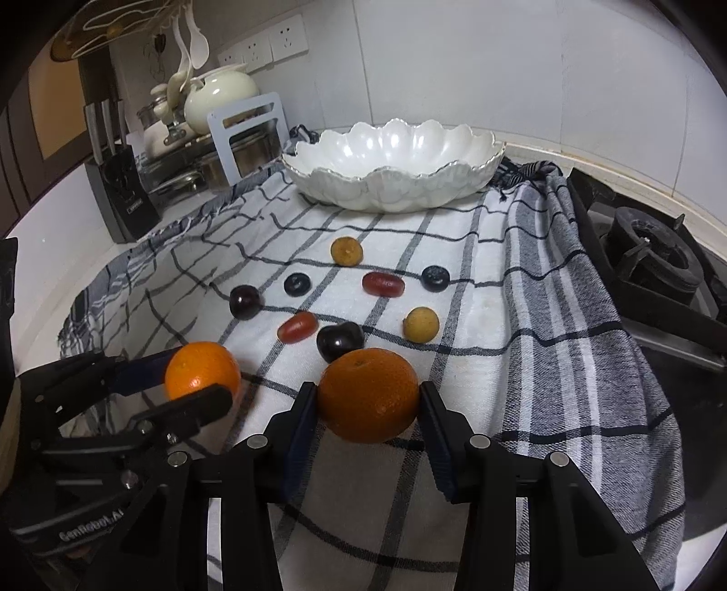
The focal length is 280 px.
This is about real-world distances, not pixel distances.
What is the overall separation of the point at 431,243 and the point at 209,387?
215 millimetres

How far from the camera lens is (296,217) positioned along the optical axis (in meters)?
0.325

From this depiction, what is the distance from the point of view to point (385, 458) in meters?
0.130

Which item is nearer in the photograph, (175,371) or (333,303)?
(175,371)

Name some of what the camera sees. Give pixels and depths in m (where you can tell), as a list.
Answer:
- white scalloped bowl (395, 193): 0.241 m
- knife block (123, 199)
- gas stove (649, 254)
- white stand (250, 131): 0.417 m
- darker orange (367, 402): 0.103 m
- cream teapot (218, 95): 0.339 m

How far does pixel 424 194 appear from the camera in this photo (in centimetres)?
24.5

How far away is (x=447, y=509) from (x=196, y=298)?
0.904 feet

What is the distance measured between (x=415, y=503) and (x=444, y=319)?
11.7 cm

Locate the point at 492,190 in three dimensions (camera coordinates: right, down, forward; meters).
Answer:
(0.159, -0.156, 0.307)

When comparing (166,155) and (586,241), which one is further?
(166,155)

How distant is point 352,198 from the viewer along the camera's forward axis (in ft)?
0.857

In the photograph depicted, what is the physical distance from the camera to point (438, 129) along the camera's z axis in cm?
37.5

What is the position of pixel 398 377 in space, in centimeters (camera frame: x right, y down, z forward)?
(1.2, 2.6, 11.0)

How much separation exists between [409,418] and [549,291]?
14.7 centimetres

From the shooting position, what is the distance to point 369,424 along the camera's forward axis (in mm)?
102

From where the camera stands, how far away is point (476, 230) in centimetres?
24.2

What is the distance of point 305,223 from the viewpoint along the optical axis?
30.7 cm

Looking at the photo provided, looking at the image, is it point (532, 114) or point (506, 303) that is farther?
point (532, 114)
